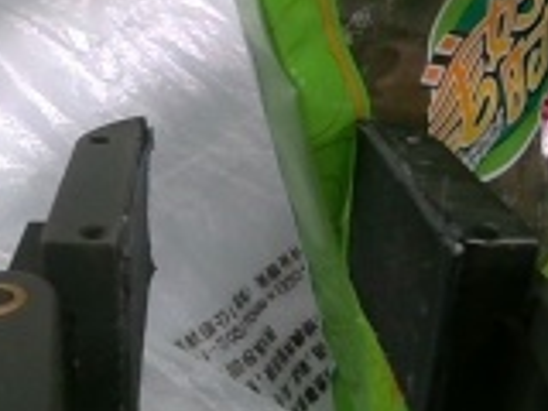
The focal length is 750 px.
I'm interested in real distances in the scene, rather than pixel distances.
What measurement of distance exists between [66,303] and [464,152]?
0.282 ft

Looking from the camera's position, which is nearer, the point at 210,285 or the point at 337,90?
the point at 337,90

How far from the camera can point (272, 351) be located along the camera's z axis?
0.17 meters

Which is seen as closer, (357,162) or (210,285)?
(357,162)

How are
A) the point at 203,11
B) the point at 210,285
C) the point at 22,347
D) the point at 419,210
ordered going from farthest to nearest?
the point at 203,11
the point at 210,285
the point at 419,210
the point at 22,347

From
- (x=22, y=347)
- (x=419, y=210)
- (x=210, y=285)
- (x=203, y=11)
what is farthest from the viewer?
(x=203, y=11)

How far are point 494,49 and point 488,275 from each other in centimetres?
6.8

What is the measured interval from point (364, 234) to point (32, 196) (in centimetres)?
8.0

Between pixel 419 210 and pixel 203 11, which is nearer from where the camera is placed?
pixel 419 210

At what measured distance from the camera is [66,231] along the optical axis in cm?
7.7

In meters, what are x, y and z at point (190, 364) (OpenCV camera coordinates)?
(-0.018, 0.032, 0.152)

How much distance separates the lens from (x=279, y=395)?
6.46 inches

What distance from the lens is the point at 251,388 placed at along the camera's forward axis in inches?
6.35

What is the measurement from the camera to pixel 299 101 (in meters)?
0.10

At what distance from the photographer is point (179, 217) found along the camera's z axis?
169 millimetres

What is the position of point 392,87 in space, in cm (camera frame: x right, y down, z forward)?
(1.6, -1.7, 10.7)

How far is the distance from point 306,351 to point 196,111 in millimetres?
63

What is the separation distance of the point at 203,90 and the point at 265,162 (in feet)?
0.08

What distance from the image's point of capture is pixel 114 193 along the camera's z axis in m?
0.08

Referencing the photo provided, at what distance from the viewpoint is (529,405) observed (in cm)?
7.8

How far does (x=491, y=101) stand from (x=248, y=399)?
0.07 metres

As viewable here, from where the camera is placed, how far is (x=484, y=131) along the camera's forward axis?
0.14m

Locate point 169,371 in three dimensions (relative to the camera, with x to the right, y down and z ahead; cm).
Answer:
(-2.1, 3.3, 15.0)
